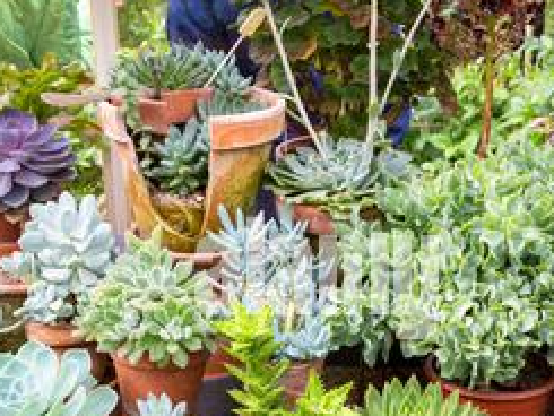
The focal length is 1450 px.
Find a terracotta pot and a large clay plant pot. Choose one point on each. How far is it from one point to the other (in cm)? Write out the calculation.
Terracotta pot: pixel (505, 403), depth ≈ 169.5 cm
Large clay plant pot: pixel (222, 168), depth ≈ 182.1 cm
Difference across the image ≈ 44.5 cm
Depth difference = 182.1 − 169.5 = 12.6 cm
Distance = √(difference across the image² + depth difference²) = √(44.5² + 12.6²) = 46.2 cm
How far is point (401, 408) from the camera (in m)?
1.633
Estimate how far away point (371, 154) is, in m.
1.920
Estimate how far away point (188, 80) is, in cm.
190.8
